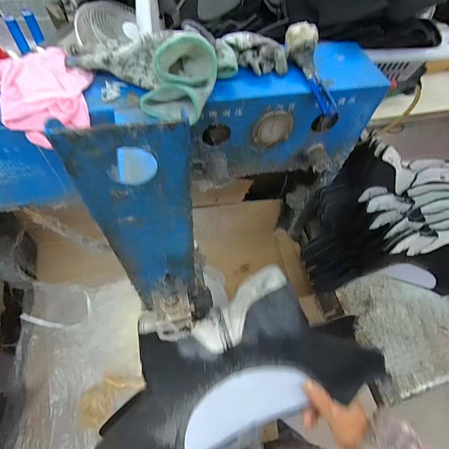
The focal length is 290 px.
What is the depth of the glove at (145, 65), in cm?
32.1
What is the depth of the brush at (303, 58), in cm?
37.0
